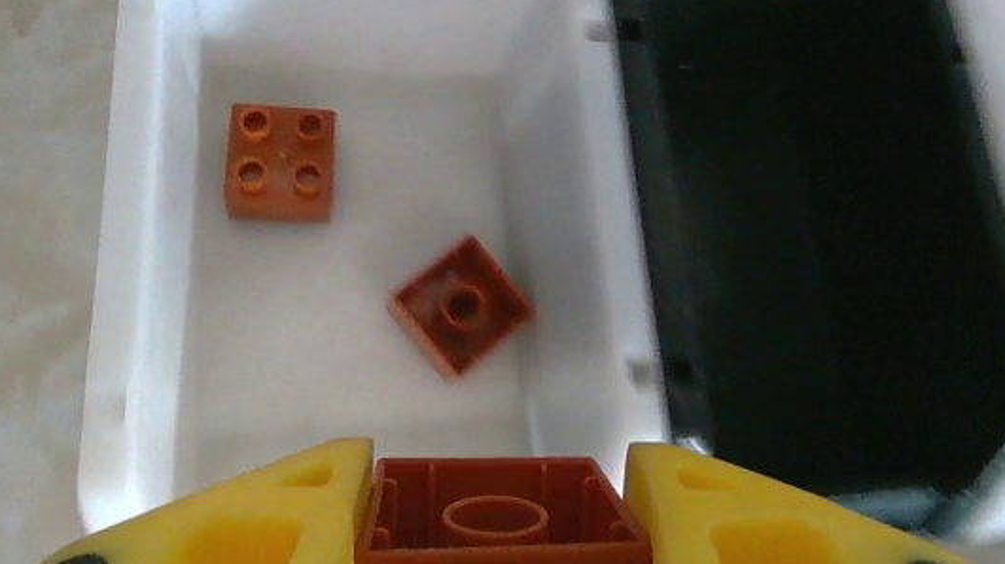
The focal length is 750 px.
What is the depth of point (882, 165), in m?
0.251
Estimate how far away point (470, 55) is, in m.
0.253
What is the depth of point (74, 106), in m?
0.235
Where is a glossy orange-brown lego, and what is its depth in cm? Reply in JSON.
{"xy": [279, 146], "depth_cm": 22.5}
